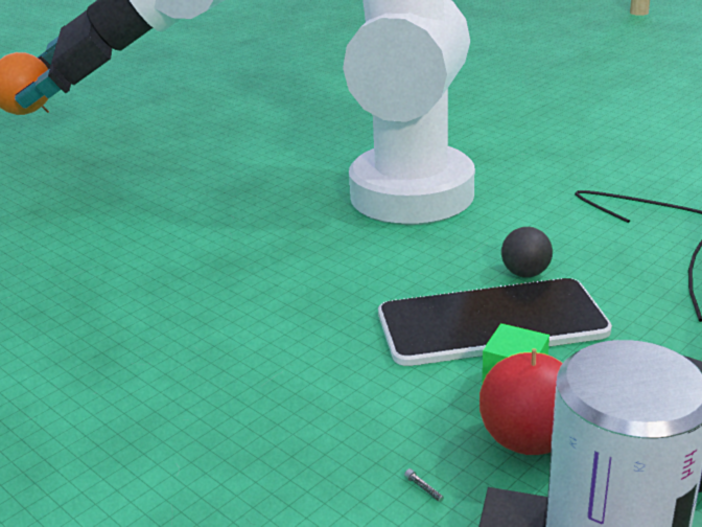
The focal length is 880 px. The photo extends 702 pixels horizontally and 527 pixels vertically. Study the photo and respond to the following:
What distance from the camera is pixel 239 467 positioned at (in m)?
0.522

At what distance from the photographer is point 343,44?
1.282 metres

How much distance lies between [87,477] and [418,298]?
265 millimetres

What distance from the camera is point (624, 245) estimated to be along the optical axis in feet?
2.386

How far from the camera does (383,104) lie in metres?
0.735

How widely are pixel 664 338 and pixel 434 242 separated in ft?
0.704

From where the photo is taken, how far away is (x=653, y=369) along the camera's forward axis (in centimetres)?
38.4

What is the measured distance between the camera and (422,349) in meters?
0.601

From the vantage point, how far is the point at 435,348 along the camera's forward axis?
60.1 centimetres

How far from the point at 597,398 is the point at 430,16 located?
434 millimetres

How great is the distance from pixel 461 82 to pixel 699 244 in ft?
1.544

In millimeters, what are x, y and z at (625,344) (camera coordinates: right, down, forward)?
(125, 37, 401)

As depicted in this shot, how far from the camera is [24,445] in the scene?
551mm

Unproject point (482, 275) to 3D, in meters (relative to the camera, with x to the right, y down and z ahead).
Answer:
(0.104, 0.009, 0.698)

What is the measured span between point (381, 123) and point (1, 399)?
37.7 centimetres

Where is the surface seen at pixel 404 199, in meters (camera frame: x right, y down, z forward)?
(0.047, -0.055, 0.763)

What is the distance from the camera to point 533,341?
560 millimetres

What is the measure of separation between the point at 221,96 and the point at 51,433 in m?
0.633
